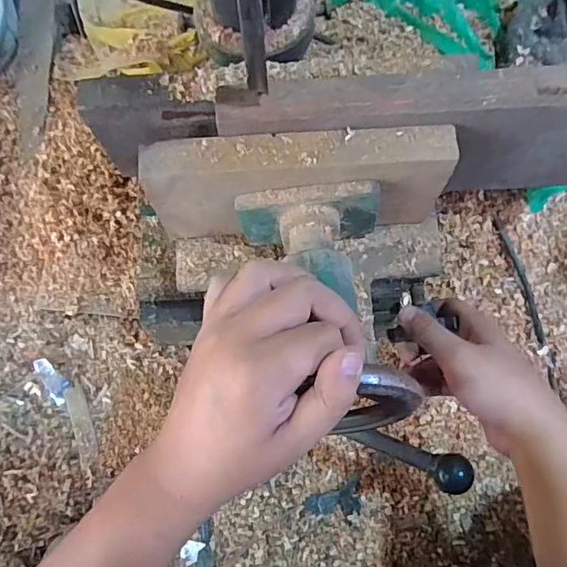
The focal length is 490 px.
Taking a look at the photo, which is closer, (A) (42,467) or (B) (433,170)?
(B) (433,170)

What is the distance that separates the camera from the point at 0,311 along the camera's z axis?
0.569 metres

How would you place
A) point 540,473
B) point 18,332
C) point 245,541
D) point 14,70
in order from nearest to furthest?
point 540,473 < point 245,541 < point 18,332 < point 14,70

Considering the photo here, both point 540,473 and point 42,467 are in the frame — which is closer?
point 540,473

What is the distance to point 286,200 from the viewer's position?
0.348 meters

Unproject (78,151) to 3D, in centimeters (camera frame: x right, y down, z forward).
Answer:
(-20.4, -12.9, 50.4)

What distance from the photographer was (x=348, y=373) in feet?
0.757

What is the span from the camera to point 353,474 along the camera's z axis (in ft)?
1.628

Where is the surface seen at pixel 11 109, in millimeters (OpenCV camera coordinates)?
(-354, -223, 664)

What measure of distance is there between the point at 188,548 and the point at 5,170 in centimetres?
50.9

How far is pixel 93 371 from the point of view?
0.555 m

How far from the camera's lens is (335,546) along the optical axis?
0.471 metres

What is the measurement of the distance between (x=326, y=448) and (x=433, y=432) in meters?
0.116

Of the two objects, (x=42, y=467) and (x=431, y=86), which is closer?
(x=431, y=86)

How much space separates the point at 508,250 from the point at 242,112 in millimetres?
324

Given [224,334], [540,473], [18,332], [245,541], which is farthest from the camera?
[18,332]

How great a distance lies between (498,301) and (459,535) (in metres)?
0.249

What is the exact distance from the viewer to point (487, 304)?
1.685 feet

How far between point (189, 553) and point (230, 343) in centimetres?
35.9

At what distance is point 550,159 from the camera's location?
383 mm

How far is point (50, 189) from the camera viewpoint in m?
0.520

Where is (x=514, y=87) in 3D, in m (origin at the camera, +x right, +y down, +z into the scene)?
(0.153, -0.128, 0.335)

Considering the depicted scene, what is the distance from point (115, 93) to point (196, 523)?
0.963ft
